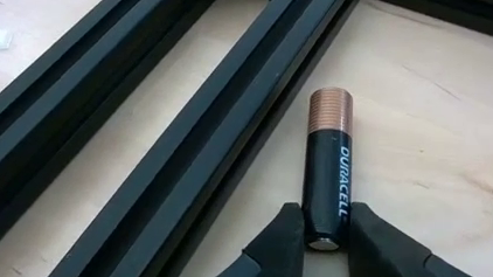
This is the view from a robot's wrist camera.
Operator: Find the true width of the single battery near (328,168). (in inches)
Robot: Around 0.5in
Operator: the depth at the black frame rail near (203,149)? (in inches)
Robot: Around 3.8in
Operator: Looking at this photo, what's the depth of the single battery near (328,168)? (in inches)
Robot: Around 3.9in
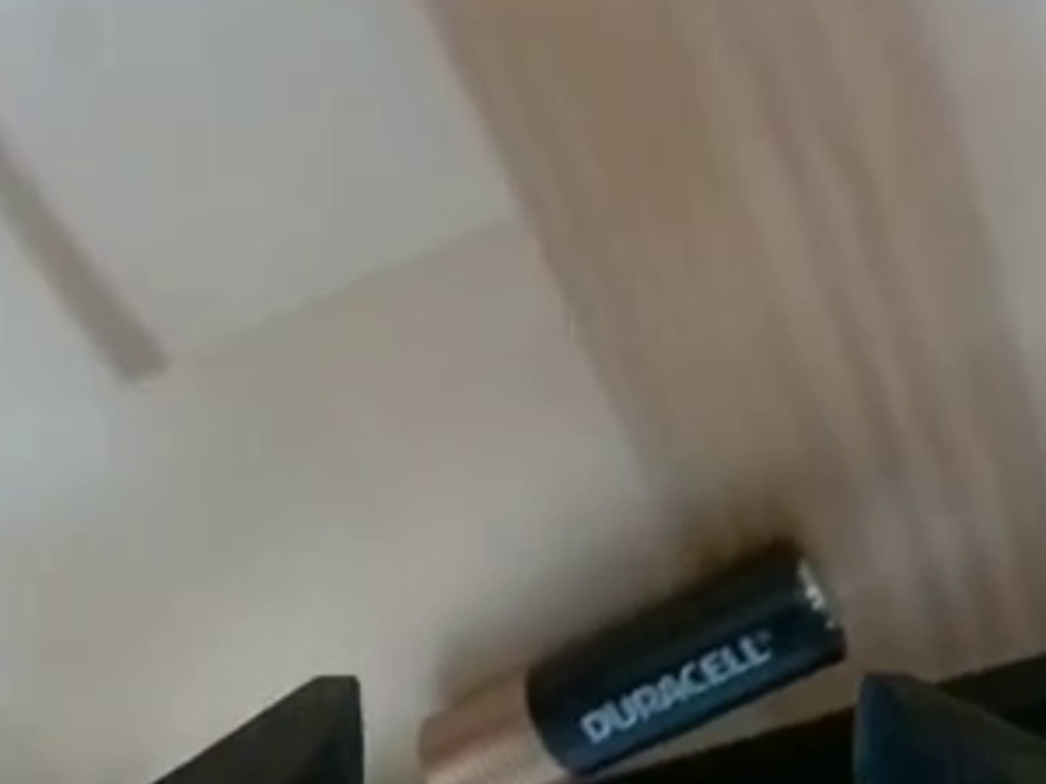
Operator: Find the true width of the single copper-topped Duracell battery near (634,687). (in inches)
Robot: Around 0.6in
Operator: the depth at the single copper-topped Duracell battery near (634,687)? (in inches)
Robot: Around 4.9in
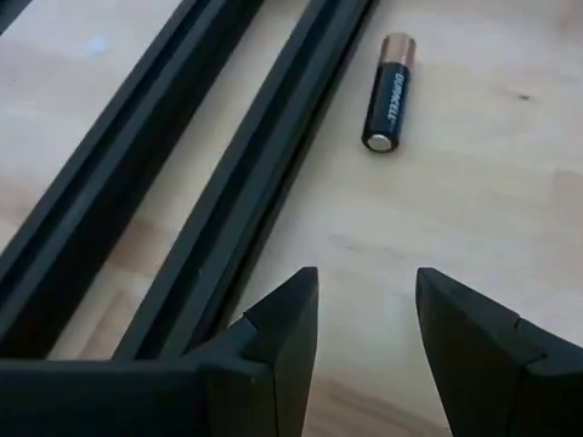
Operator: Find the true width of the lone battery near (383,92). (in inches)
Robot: Around 0.5in
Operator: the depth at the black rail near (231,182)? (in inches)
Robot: Around 5.3in
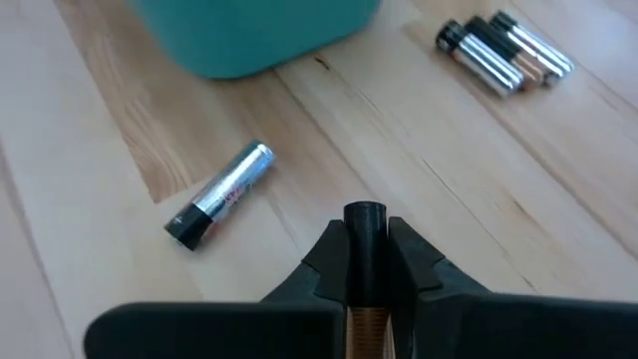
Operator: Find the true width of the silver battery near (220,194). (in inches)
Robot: Around 0.5in
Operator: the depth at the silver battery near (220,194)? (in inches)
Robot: Around 4.9in
